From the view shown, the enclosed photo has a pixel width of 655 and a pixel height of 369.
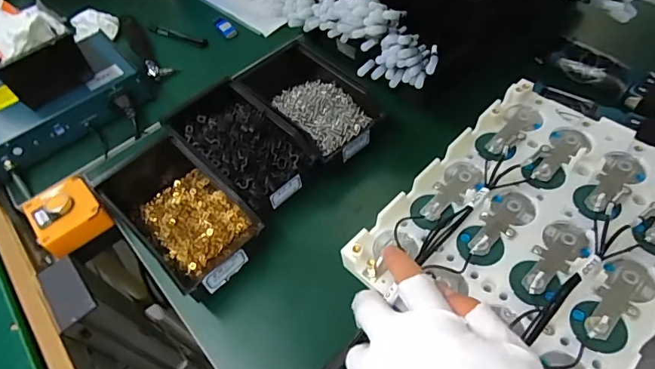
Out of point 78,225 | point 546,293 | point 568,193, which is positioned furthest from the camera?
point 78,225

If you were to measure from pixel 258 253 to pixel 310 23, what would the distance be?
295 millimetres

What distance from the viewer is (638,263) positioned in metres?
0.29

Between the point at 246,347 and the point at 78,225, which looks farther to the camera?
the point at 78,225

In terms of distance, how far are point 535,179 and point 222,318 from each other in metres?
0.33

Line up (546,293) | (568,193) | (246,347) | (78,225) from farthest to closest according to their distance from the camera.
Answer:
(78,225), (246,347), (568,193), (546,293)

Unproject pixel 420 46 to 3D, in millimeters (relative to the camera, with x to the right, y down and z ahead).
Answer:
(111, -165, 519)

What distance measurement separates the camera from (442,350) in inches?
8.77

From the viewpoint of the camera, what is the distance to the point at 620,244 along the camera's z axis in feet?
0.96

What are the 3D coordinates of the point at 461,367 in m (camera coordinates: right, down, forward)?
(0.066, 0.090, 0.216)

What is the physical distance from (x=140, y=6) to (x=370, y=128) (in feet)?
1.97

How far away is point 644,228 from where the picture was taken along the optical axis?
0.993 ft

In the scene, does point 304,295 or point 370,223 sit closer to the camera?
point 304,295

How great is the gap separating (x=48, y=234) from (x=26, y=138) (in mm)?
167

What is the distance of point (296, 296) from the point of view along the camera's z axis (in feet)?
1.55

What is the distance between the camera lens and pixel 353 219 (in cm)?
52.2

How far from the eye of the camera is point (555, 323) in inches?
10.84

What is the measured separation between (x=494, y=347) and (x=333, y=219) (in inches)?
11.85

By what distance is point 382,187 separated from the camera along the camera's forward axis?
1.774ft

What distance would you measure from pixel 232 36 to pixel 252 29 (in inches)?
1.46

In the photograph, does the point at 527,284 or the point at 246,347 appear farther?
the point at 246,347

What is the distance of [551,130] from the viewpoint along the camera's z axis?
365 millimetres

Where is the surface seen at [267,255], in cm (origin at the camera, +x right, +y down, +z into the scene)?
(-6.6, 7.8, 48.6)
